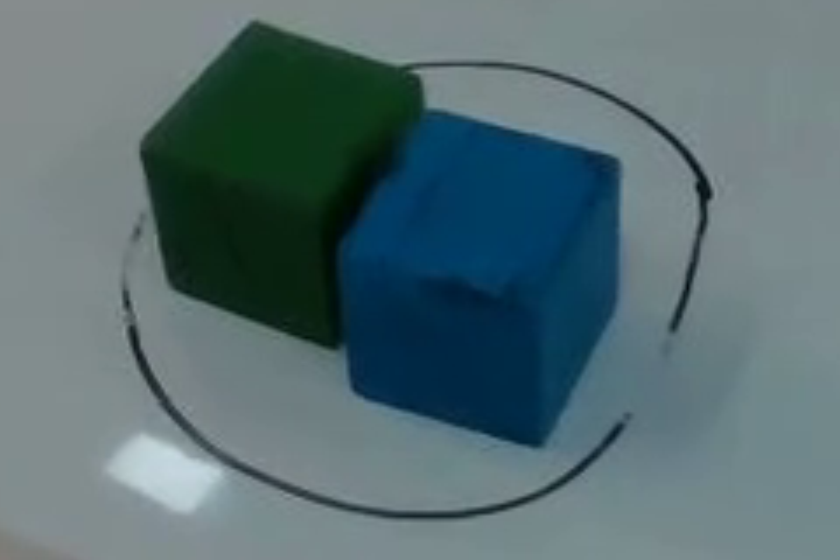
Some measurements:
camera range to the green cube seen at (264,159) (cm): 48
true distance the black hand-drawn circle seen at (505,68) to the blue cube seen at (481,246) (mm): 130
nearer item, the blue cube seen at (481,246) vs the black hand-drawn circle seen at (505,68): blue cube
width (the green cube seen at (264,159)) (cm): 5
